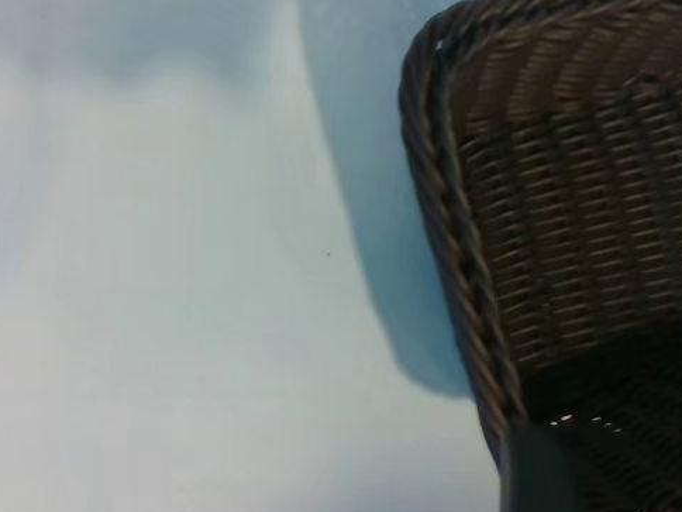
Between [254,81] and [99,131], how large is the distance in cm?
6.7

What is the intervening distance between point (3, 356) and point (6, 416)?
25 mm

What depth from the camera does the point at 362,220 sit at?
32.6 cm

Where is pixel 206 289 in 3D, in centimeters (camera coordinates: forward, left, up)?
(31.6, 5.8, -1.4)

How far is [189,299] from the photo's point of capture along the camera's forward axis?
1.036 ft

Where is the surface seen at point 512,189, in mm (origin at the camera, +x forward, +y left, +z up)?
(317, -75, 29)

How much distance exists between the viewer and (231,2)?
306 millimetres

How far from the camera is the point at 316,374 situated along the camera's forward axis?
0.332m

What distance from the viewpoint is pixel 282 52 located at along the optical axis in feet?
1.027

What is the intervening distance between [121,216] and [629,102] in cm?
22.8

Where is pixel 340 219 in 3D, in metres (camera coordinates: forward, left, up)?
(0.324, 0.000, 0.016)

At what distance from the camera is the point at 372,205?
0.327 meters

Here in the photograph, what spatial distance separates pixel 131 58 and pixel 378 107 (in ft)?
0.348

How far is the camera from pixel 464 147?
310mm

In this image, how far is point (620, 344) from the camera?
33.3 centimetres

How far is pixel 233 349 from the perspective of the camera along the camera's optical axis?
32.3 cm

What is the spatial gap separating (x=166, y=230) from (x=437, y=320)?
0.127 metres

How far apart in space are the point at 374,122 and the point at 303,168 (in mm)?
38
